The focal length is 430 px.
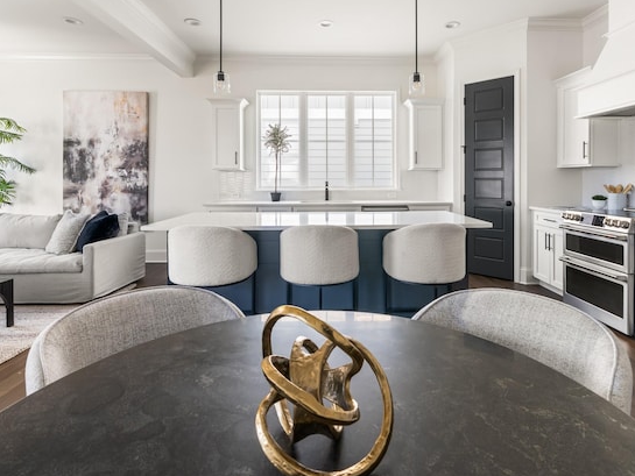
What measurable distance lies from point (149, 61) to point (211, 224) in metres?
4.26

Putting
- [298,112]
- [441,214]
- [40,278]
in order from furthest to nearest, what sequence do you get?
[298,112], [40,278], [441,214]

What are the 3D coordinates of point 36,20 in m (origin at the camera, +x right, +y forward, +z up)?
(-3.08, 4.88, 2.40)

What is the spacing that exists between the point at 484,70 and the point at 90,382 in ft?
17.6

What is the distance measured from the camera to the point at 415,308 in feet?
10.1

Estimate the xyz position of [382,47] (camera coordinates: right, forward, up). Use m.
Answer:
(0.86, 5.65, 2.50)

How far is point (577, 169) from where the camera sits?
4714 millimetres

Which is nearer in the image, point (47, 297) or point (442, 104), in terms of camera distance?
point (47, 297)

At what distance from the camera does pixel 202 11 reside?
4579 millimetres

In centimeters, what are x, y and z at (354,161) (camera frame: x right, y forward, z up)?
(55, 628, 112)

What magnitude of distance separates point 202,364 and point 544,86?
507 centimetres

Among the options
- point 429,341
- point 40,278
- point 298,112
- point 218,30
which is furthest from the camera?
point 298,112

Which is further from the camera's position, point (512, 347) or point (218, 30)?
point (218, 30)

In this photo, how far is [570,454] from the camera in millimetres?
517

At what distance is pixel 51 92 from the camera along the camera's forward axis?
614 cm

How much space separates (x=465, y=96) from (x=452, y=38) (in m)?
0.72

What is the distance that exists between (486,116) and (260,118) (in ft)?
10.0

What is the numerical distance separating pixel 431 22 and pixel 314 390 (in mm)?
5154

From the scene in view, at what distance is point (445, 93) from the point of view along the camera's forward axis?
5.73 metres

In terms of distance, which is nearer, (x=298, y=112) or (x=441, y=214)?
(x=441, y=214)

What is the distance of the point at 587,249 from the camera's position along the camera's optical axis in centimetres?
343

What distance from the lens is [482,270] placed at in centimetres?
519

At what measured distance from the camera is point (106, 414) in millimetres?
648
